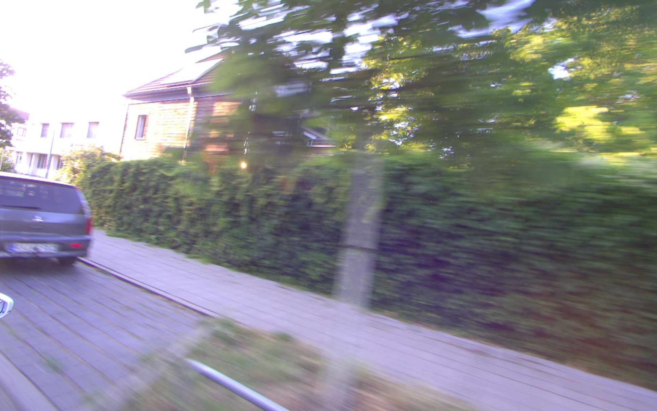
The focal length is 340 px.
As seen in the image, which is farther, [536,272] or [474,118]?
[536,272]

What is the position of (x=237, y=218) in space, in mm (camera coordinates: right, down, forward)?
(-2157, 81, 7873)

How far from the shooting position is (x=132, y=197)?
33.6 feet

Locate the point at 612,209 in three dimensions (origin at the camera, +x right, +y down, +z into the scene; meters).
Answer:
(3.52, -0.07, 4.21)

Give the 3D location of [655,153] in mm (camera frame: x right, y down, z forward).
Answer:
(5334, -961, 5538)

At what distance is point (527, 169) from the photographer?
1957 millimetres

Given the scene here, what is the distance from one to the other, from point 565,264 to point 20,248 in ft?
25.0

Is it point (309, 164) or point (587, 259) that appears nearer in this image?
point (309, 164)

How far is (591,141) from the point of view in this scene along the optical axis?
176 centimetres

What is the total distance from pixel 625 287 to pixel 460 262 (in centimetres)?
204

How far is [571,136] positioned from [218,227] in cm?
720

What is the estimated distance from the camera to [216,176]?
2.74 metres

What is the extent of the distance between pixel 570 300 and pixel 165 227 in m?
9.33

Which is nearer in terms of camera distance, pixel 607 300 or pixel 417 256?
pixel 607 300

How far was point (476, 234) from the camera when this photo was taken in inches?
200

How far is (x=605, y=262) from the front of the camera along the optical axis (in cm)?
436

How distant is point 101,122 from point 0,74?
85.5 ft

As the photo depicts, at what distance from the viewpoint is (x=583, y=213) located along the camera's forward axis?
4.33 metres

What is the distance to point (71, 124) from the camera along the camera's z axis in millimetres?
36050

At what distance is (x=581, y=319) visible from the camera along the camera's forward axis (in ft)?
14.8

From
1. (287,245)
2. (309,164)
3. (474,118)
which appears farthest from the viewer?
(287,245)

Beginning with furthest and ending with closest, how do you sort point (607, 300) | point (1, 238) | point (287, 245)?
1. point (287, 245)
2. point (1, 238)
3. point (607, 300)

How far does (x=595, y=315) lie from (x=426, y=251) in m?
2.29
